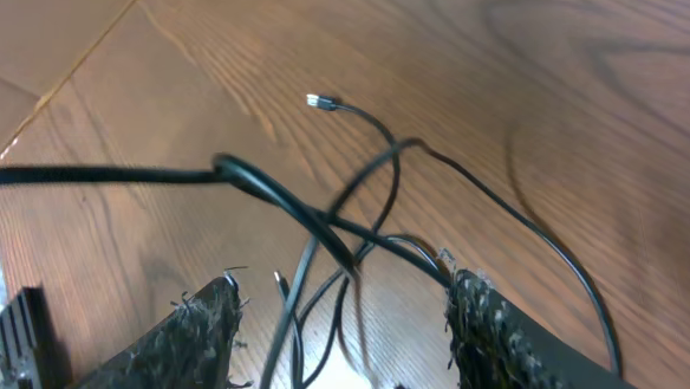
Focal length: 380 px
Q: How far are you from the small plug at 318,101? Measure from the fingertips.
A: Approximately 35.7cm.
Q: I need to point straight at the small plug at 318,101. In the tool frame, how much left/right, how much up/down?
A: Left by 1.8cm, then down by 3.3cm.
